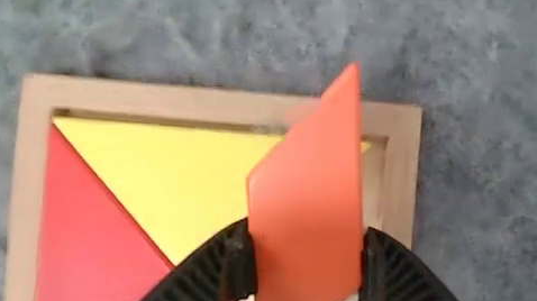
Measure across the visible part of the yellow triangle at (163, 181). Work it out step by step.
True size ≈ 3.7 cm
Edge pixels: (158, 245), (169, 125)
Apparent size = sqrt((169 - 158)^2 + (245 - 125)^2) = 121 px
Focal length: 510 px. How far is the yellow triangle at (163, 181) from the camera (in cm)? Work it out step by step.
Depth = focal length * true size / apparent size = 510 * 3.7 / 121 = 15.6 cm
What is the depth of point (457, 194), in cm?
16.4
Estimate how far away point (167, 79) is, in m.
0.164
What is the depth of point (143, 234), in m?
0.156
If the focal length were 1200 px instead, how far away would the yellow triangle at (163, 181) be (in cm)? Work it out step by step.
Depth = focal length * true size / apparent size = 1200 * 3.7 / 121 = 36.7 cm
